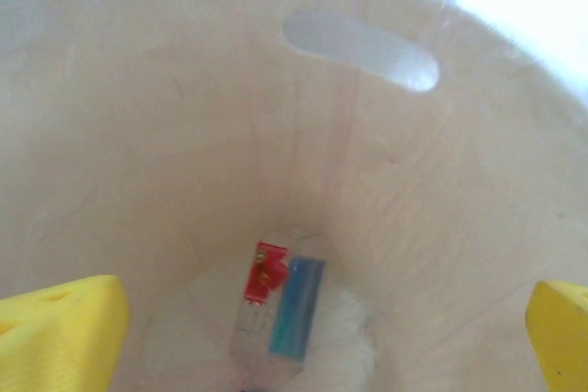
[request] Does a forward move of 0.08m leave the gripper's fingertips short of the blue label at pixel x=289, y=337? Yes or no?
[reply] yes
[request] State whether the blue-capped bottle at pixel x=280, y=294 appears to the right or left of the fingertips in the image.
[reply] left
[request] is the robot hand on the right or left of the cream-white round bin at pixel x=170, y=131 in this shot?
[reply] right
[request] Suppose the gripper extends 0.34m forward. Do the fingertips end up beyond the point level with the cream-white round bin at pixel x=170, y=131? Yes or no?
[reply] yes
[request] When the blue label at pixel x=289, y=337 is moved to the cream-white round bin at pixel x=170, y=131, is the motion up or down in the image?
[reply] up
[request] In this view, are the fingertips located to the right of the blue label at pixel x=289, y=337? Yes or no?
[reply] yes
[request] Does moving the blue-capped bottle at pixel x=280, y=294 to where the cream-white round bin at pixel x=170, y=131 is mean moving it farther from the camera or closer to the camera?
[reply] closer
